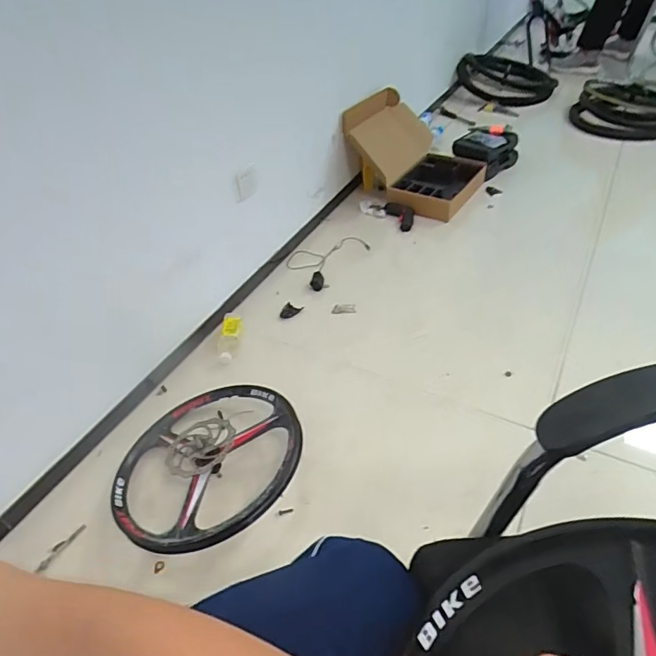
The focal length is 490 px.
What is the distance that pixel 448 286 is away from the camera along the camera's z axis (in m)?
1.67

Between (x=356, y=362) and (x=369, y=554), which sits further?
(x=356, y=362)

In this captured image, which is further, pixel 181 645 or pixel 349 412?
pixel 349 412

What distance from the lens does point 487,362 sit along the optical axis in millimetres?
1280

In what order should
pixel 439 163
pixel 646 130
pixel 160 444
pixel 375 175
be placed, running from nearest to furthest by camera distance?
pixel 160 444, pixel 439 163, pixel 375 175, pixel 646 130

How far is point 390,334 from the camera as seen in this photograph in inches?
54.35

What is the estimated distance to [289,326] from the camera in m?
1.45

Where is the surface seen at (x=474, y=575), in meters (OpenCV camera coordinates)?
(0.132, 0.222, 0.443)

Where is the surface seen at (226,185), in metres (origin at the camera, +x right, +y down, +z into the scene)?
(-0.258, -0.360, 1.247)

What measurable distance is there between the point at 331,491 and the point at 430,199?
1169mm

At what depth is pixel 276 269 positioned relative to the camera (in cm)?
165.5

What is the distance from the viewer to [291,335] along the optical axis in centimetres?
142.7

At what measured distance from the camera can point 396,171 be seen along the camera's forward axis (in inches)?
88.17

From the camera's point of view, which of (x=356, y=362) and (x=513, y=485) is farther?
(x=356, y=362)

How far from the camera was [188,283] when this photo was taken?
1.26 meters

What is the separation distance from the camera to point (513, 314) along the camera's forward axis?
4.633 feet

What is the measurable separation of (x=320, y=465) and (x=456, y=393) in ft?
1.27

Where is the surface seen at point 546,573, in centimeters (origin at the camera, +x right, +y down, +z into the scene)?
(18.7, 21.0, 42.2)

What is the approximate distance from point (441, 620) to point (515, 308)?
115.6cm

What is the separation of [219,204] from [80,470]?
70.8cm

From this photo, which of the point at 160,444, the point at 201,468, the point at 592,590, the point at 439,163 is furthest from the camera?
the point at 439,163

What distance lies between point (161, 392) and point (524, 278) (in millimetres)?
1128

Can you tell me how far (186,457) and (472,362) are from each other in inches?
29.29
